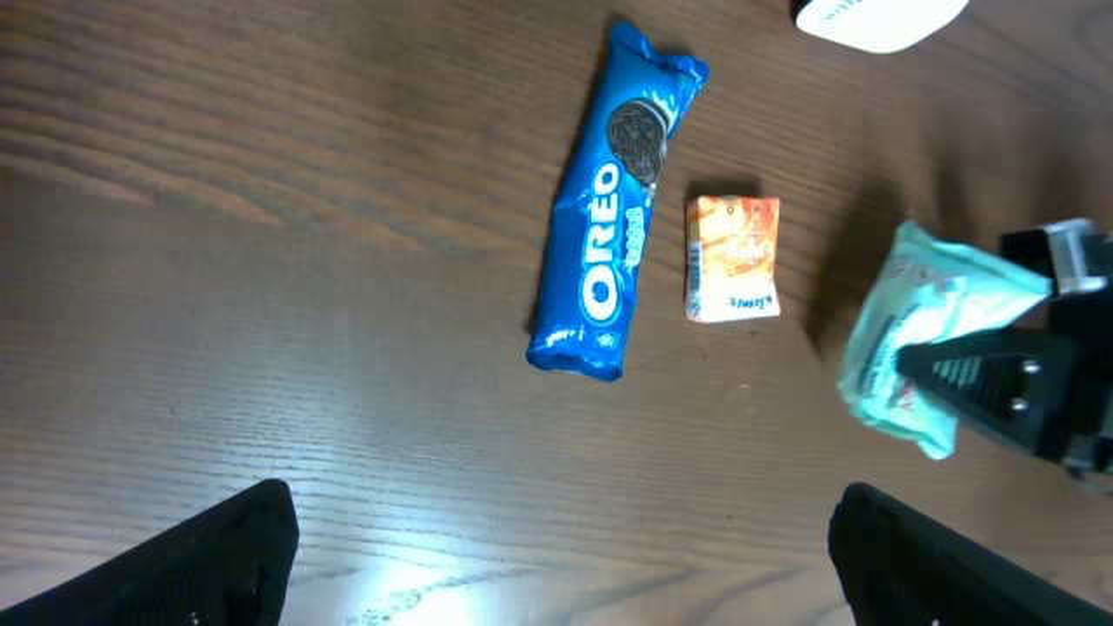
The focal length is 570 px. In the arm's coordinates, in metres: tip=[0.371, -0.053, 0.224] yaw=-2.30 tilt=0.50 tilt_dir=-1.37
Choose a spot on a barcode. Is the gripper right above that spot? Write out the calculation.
Barcode: pixel (693, 246)
Going straight down, the gripper lands at: (430, 350)
Offset right in the picture ≈ 0.151 m
Offset up in the picture ≈ 0.062 m
Picture right, in the arm's axes = (cos(yaw), sin(yaw)) = (cos(-2.30), sin(-2.30)) = (-0.666, -0.746)
Picture up, in the arm's axes = (-sin(yaw), cos(yaw)) = (0.746, -0.666)
Move = offset right × picture right + offset up × picture up = 0.151 × (-0.666, -0.746) + 0.062 × (0.746, -0.666) = (-0.054, -0.154) m
Target = tip + move = (0.371, -0.053) + (-0.054, -0.154) = (0.317, -0.207) m
Distance to move = √((-0.054)² + (-0.154)²) = 0.163 m
Lined up (within 0.02 m)? 0.163 ≥ 0.02, so no
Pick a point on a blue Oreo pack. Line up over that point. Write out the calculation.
Blue Oreo pack: pixel (651, 86)
Going straight down, the gripper lands at: (430, 350)
Offset right in the picture ≈ 0.116 m
Offset up in the picture ≈ 0.148 m
Picture right, in the arm's axes = (cos(yaw), sin(yaw)) = (cos(-2.30), sin(-2.30)) = (-0.666, -0.746)
Picture up, in the arm's axes = (-sin(yaw), cos(yaw)) = (0.746, -0.666)
Move = offset right × picture right + offset up × picture up = 0.116 × (-0.666, -0.746) + 0.148 × (0.746, -0.666) = (0.033, -0.185) m
Target = tip + move = (0.371, -0.053) + (0.033, -0.185) = (0.404, -0.238) m
Distance to move = √(0.033² + (-0.185)²) = 0.188 m
Lined up to begin with (within 0.02 m)? 0.188 ≥ 0.02, so no
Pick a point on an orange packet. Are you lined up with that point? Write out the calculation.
Orange packet: pixel (733, 223)
Going straight down, the gripper lands at: (430, 350)
Offset right in the picture ≈ 0.171 m
Offset up in the picture ≈ 0.075 m
Picture right, in the arm's axes = (cos(yaw), sin(yaw)) = (cos(-2.30), sin(-2.30)) = (-0.666, -0.746)
Picture up, in the arm's axes = (-sin(yaw), cos(yaw)) = (0.746, -0.666)
Move = offset right × picture right + offset up × picture up = 0.171 × (-0.666, -0.746) + 0.075 × (0.746, -0.666) = (-0.058, -0.178) m
Target = tip + move = (0.371, -0.053) + (-0.058, -0.178) = (0.313, -0.231) m
Distance to move = √((-0.058)² + (-0.178)²) = 0.187 m
Lined up (within 0.02 m)? 0.187 ≥ 0.02, so no
